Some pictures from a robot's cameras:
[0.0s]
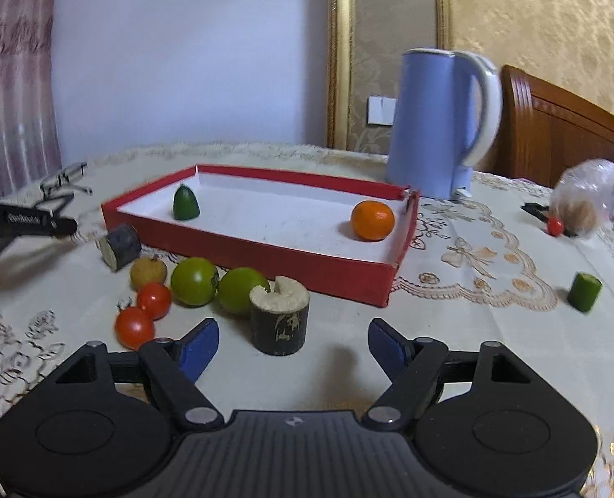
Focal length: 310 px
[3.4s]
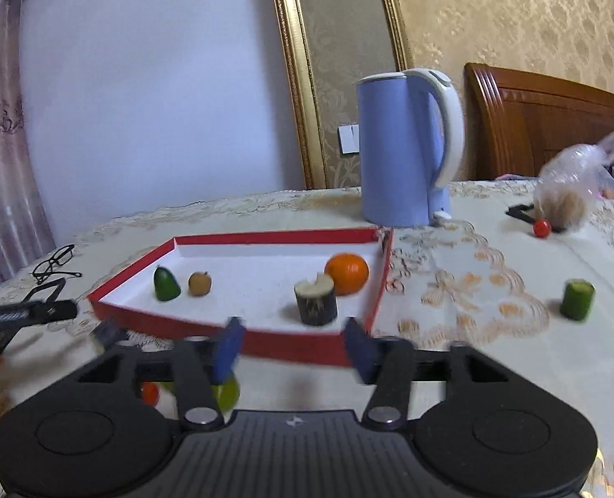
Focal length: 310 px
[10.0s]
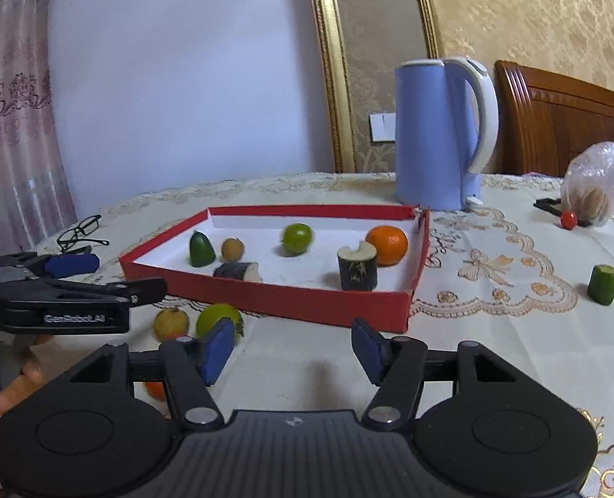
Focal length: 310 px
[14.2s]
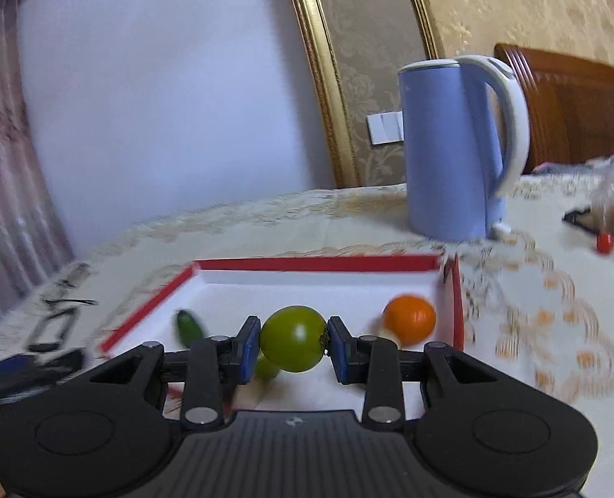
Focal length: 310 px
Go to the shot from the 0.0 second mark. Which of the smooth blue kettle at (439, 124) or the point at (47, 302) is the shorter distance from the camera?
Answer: the point at (47, 302)
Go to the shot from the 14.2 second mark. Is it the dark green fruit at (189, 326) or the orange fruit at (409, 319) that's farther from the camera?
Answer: the dark green fruit
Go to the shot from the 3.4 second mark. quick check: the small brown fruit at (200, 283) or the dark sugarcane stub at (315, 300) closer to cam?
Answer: the dark sugarcane stub
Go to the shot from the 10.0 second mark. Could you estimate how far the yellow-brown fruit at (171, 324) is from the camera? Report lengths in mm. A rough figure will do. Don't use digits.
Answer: two hundred twenty millimetres
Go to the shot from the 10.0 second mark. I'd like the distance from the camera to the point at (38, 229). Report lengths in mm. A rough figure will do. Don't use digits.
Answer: nine hundred ninety-seven millimetres
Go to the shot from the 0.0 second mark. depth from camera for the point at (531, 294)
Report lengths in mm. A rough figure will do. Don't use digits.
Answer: two hundred twenty-five millimetres
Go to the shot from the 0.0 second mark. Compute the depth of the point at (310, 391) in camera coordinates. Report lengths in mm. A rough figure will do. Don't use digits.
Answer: one hundred fifty-two millimetres
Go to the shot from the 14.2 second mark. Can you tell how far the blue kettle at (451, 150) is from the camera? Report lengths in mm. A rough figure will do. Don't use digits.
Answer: three hundred thirty-one millimetres
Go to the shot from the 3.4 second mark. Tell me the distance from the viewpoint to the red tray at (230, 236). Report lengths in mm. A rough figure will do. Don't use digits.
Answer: four hundred twenty-two millimetres
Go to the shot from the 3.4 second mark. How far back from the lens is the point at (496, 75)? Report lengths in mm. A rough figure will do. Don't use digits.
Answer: eight hundred forty millimetres
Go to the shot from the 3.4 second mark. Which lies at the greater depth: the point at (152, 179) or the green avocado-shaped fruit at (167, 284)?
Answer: the point at (152, 179)
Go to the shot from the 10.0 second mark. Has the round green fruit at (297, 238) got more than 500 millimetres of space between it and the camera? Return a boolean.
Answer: false
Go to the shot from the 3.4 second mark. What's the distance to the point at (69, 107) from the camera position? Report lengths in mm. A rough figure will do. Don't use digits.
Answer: nine hundred fifteen millimetres
